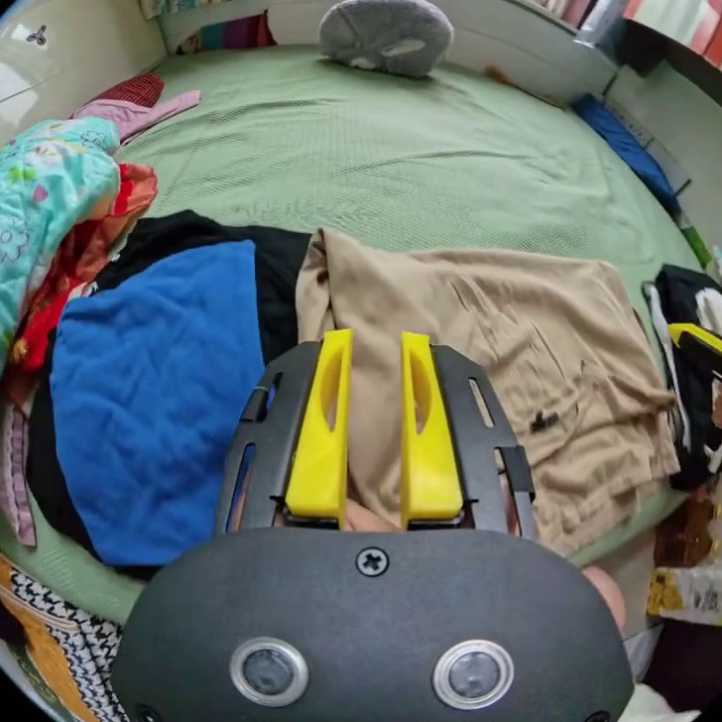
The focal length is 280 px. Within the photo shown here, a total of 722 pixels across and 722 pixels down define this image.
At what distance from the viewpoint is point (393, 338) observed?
0.693 ft

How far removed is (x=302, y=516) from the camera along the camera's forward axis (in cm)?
6.4

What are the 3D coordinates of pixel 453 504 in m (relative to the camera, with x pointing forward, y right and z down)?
(0.062, 0.023, 0.036)

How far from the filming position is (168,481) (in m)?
0.168

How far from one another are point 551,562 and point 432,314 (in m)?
0.216

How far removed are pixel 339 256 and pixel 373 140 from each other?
1.080ft

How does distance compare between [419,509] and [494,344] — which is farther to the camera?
[494,344]

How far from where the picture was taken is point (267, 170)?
1.117 feet

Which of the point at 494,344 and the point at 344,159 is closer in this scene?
the point at 494,344

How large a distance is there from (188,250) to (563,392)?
1.427 ft

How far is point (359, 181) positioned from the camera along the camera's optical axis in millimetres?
333

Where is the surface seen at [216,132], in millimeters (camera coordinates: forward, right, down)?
(374, -280, -422)

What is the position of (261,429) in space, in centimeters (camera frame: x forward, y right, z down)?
(8.1, -3.0, 2.1)

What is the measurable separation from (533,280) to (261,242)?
0.328 meters

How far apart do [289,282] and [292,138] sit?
1.109 feet

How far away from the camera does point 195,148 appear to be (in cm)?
35.7

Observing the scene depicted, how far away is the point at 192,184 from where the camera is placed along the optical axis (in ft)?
1.065

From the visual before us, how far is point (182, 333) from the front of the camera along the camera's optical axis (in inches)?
7.78

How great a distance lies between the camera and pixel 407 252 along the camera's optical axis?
29.9 cm

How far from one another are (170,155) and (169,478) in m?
0.532

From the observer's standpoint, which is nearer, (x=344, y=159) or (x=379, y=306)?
(x=379, y=306)

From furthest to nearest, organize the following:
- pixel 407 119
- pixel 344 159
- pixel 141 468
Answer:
pixel 407 119 → pixel 344 159 → pixel 141 468

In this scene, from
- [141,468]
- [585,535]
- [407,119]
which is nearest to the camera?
[141,468]
